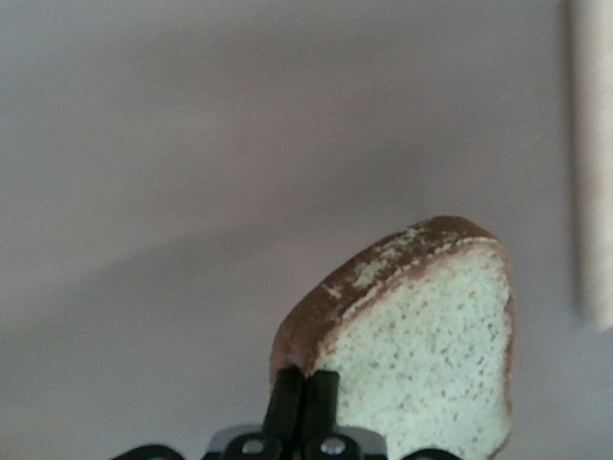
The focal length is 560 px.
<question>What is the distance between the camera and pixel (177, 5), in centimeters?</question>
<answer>26.0cm</answer>
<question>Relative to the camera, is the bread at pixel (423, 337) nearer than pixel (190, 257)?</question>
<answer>Yes</answer>
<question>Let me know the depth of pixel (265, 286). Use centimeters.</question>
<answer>32.9cm</answer>
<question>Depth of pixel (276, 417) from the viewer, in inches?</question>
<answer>5.3in</answer>
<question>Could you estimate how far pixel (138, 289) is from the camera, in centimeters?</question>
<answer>31.2cm</answer>
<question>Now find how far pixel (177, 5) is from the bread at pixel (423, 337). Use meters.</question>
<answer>0.188m</answer>
